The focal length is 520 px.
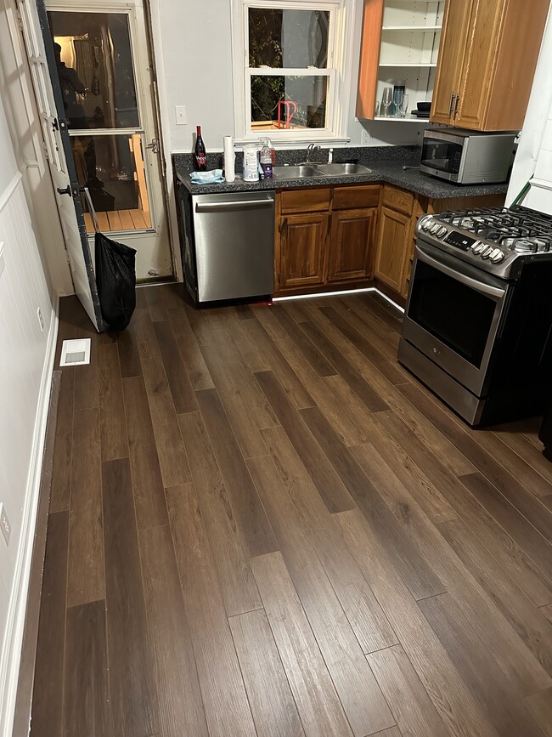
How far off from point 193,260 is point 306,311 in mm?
889

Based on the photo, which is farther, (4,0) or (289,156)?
(289,156)

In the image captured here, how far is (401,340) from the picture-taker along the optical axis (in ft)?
10.4

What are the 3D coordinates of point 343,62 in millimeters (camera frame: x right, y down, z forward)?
(506, -2291, 3920)

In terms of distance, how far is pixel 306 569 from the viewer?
74.9 inches

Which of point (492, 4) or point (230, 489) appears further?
point (492, 4)

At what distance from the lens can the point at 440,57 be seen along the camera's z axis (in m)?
3.36

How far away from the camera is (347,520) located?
2107mm

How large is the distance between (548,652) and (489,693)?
26 cm

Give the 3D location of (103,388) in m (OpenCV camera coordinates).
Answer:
(-0.96, 0.11, 2.91)

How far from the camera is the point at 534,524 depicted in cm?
210

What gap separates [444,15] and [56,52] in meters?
2.49

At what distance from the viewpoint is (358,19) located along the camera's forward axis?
3.80 metres

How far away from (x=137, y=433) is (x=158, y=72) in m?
2.51

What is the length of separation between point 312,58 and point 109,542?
3.69 m

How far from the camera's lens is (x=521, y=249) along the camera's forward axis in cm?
227

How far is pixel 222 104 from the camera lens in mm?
3752

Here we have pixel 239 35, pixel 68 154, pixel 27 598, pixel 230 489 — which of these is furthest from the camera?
pixel 239 35

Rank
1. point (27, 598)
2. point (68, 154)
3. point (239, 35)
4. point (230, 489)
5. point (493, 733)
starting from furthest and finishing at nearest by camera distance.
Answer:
point (239, 35) > point (68, 154) > point (230, 489) > point (27, 598) > point (493, 733)

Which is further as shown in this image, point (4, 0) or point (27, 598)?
point (4, 0)

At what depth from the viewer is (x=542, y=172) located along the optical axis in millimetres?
2902

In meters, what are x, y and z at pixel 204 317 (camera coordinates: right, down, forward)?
(-0.51, -0.36, 3.71)

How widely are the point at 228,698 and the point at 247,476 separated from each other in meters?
0.94
